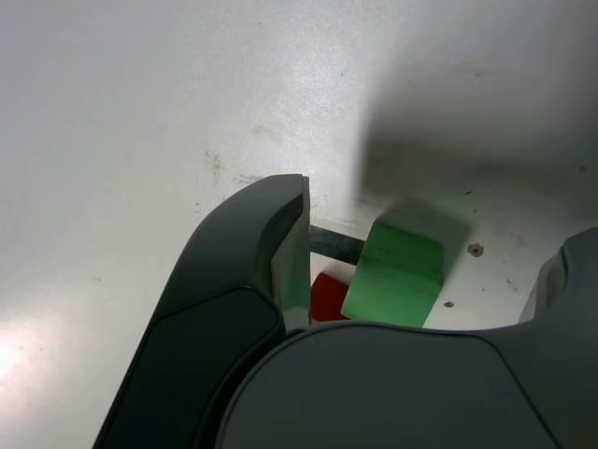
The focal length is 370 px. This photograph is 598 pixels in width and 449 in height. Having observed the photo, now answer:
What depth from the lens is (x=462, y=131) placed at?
169 millimetres

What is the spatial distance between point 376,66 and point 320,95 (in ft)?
0.10

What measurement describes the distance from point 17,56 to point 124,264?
0.16m

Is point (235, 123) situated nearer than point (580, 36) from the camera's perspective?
No

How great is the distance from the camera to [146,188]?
24.7 cm

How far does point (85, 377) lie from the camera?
0.39m

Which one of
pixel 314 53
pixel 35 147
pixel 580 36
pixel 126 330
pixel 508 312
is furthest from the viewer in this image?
pixel 126 330

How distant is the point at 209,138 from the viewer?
0.21 m

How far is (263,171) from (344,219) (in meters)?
0.05

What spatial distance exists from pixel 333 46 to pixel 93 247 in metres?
0.24

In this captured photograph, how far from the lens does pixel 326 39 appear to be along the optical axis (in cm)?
17.0

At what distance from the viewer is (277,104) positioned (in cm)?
19.2

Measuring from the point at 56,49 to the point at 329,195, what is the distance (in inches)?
7.47

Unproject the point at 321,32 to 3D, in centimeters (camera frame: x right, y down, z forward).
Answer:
(1.2, -9.0, 17.0)

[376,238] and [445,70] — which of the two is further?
[376,238]

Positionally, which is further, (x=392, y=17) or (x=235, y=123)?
(x=235, y=123)

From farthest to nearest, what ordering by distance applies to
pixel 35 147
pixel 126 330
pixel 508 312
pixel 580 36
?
pixel 126 330, pixel 35 147, pixel 508 312, pixel 580 36

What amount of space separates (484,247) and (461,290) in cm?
3.0

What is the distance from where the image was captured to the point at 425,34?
157 mm

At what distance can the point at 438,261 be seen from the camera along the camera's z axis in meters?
0.18

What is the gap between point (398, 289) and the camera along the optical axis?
0.17 meters

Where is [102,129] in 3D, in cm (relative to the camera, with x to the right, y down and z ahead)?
(-12.7, -6.2, 23.7)

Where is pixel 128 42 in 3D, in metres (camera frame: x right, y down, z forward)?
(-0.095, -0.103, 0.204)
